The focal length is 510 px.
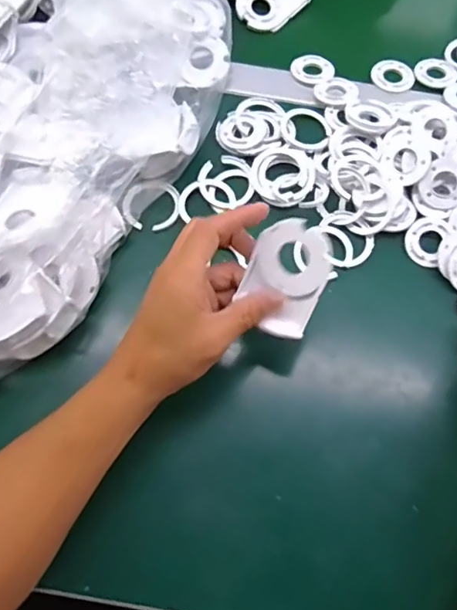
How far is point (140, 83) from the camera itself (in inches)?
17.92

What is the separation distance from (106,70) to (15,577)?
0.385m

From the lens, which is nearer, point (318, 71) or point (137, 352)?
point (137, 352)

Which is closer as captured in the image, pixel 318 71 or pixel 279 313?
pixel 279 313

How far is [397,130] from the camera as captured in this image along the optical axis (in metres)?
0.452

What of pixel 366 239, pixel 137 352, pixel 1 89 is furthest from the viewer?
pixel 1 89

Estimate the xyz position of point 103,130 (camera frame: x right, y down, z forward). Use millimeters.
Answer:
(-108, -157, 458)

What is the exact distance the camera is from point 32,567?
34.3 cm

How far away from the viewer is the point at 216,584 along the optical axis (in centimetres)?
36.4

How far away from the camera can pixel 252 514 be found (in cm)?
37.8

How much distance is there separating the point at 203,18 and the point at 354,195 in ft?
0.773

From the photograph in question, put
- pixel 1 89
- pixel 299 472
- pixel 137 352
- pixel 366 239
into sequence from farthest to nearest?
pixel 1 89, pixel 366 239, pixel 299 472, pixel 137 352

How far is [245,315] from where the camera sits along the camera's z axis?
346 millimetres

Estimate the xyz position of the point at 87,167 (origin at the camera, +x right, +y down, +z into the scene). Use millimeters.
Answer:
(-106, -107, 400)

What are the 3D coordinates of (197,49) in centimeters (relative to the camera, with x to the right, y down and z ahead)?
(-2.9, -25.5, 49.6)

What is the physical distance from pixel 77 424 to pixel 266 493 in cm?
14.5

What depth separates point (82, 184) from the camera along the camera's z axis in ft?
1.311

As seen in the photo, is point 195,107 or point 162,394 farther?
point 195,107

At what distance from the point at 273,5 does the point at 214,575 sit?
0.543 metres

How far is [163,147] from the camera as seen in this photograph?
436mm

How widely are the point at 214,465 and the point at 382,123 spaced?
0.342m

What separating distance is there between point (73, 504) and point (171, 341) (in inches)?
4.91

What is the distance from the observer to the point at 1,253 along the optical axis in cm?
39.1
